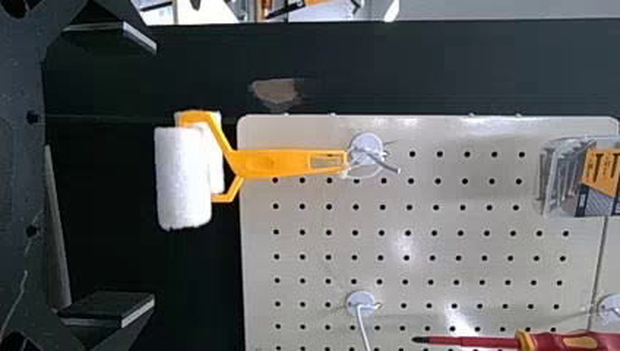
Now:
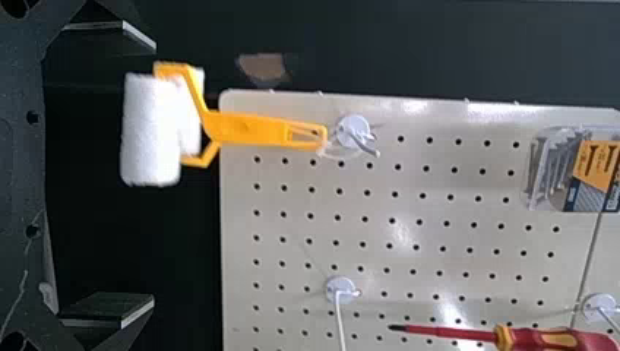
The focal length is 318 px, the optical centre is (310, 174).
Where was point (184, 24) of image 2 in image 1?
[201, 54]
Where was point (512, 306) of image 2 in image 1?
[529, 311]
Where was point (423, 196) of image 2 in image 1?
[436, 208]
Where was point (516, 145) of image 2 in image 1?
[522, 155]
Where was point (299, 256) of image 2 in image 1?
[319, 272]
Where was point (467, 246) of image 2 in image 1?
[481, 254]
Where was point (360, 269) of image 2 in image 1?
[379, 282]
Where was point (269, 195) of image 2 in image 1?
[288, 214]
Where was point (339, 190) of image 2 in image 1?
[356, 206]
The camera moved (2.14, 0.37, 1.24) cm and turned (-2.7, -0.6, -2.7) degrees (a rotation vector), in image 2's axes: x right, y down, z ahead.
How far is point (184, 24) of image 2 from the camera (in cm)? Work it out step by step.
In image 1: (201, 54)
Lens distortion: small
Corrected for the turn = (201, 54) rotated by (2.7, 0.6, 2.7) degrees = (209, 32)
Disparity in x = 209 - 184 = 25 px
Pixels from centre = 209 - 310 = -101 px
Depth = (focal length * move right - pixels from centre * move ahead) / disparity = (318 * 2.14 - (-101) * 1.24) / 25 = (680.52 - (-125.24)) / 25 = 805.76 / 25 = 32.2 cm
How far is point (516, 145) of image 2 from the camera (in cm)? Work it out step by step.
In image 1: (522, 155)
Lens distortion: small
Corrected for the turn = (522, 155) rotated by (2.7, 0.6, 2.7) degrees = (529, 150)
Disparity in x = 529 - 516 = 13 px
Pixels from centre = 529 - 310 = 219 px
Depth = (focal length * move right - pixels from centre * move ahead) / disparity = (318 * 2.14 - 219 * 1.24) / 13 = (680.52 - 271.56) / 13 = 408.96 / 13 = 31.5 cm
